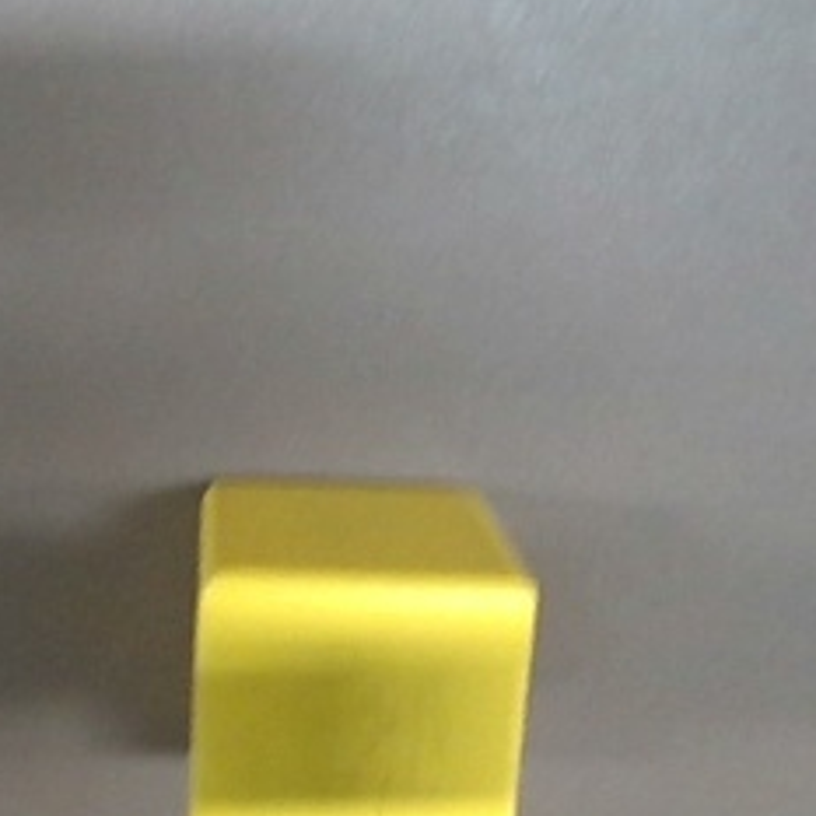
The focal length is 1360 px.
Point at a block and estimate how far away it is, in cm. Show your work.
Pixel: (369, 607)
Opposite edges: (197, 678), (525, 691)
Apparent size = sqrt((525 - 197)^2 + (691 - 678)^2) = 328 px
Physical size: about 4.8 cm
Depth = focal length * physical size / apparent size = 1360 * 4.8 / 328 = 19.9 cm
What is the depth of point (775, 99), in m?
0.233
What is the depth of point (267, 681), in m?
0.200
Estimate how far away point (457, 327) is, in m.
0.240
